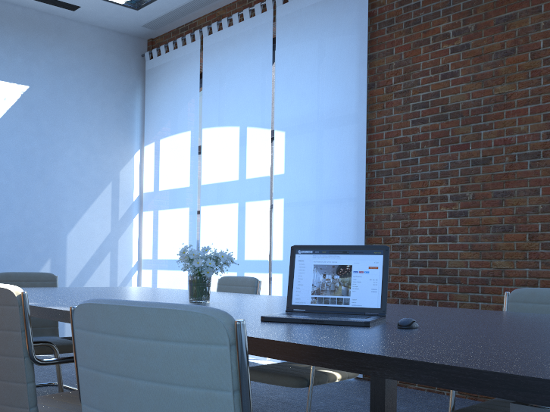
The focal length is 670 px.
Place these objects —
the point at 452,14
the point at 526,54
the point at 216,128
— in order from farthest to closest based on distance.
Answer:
1. the point at 216,128
2. the point at 452,14
3. the point at 526,54

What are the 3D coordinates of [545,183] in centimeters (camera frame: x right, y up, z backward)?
(192, 15, -489)

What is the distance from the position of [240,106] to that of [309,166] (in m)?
1.32

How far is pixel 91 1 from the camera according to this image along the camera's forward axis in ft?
25.7

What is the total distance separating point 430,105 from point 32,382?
4188 mm

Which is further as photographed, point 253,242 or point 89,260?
point 89,260

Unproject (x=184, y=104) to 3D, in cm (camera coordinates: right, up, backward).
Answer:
(-110, 122, -821)

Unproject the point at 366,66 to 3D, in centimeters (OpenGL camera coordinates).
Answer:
(81, 124, -611)

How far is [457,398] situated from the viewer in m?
5.18

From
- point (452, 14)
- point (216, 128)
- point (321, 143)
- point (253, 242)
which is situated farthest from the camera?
point (216, 128)

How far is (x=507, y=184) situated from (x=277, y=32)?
3044mm

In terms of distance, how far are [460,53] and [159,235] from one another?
4.44m

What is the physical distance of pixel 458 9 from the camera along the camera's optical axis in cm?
554

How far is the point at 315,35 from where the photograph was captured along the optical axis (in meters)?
6.62

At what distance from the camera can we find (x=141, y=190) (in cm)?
889

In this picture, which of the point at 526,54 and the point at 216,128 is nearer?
the point at 526,54

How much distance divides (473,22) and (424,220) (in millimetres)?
1590

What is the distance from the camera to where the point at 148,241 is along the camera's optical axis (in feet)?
28.3

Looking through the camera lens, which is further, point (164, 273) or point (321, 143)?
point (164, 273)

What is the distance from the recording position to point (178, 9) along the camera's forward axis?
8015mm

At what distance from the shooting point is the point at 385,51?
6065 millimetres

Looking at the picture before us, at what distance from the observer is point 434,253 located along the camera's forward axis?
5512 millimetres

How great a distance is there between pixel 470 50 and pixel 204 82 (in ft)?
11.3
